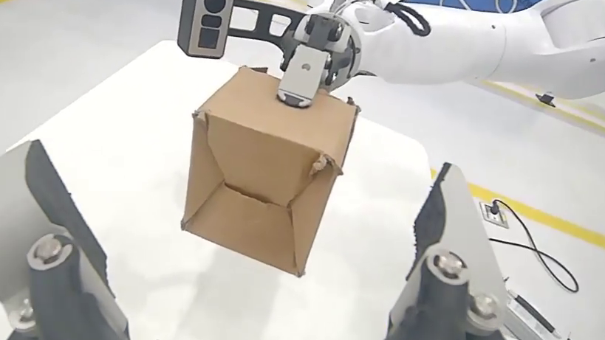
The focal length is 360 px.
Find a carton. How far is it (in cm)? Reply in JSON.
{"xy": [263, 168], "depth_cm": 18.0}
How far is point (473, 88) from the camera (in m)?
2.666
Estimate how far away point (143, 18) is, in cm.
219.3
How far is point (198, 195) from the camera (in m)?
0.201
